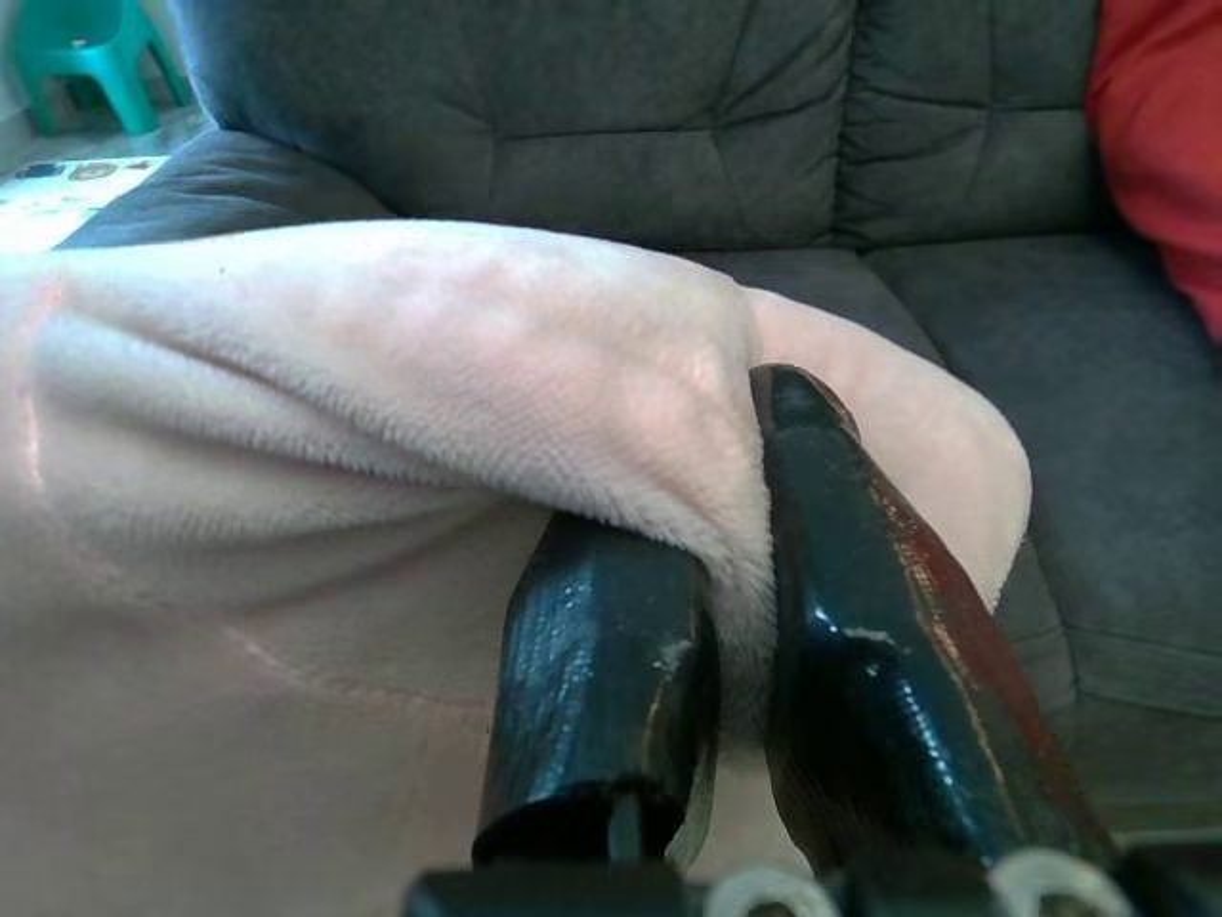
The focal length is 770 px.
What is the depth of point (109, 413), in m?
0.074
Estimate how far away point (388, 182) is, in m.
0.790
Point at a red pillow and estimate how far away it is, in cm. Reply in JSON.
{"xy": [1156, 77], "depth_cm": 75.4}
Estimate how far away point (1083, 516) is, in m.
0.536
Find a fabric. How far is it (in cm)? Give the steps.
Position in the image: (642, 123)
Edges: (220, 124), (837, 124)
Apparent size = 837 - 220 = 617 px
Real size ≈ 65.6 cm
Distance = focal length * real size / apparent size = 770 * 65.6 / 617 = 81.9 cm
